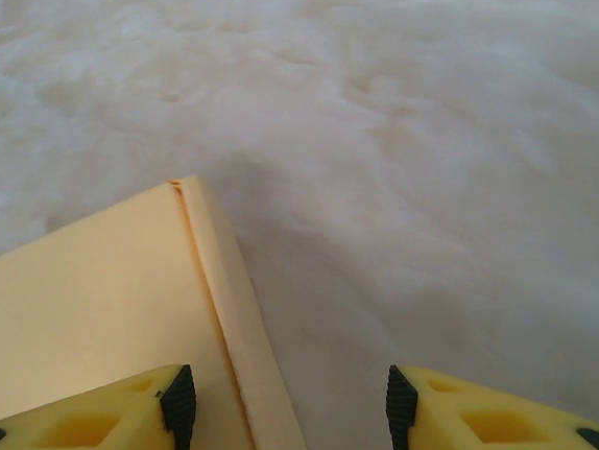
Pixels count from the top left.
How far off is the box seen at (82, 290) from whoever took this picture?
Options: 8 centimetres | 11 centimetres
11 centimetres
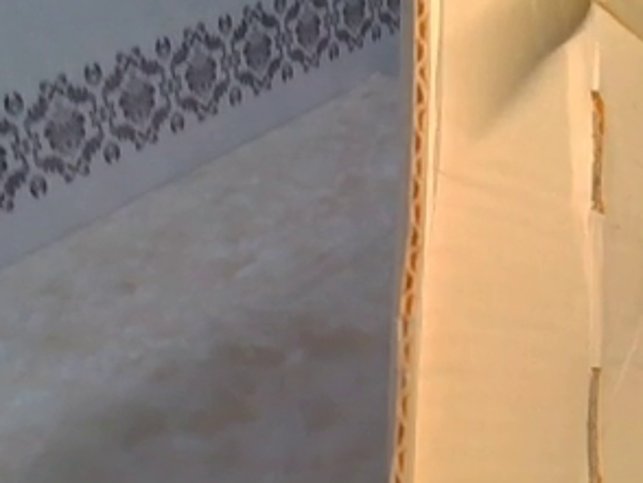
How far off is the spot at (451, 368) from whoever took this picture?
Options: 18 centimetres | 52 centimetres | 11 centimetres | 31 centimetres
11 centimetres
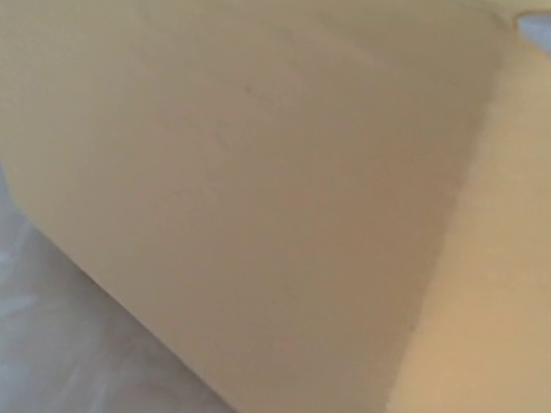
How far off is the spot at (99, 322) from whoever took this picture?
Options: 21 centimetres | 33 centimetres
21 centimetres
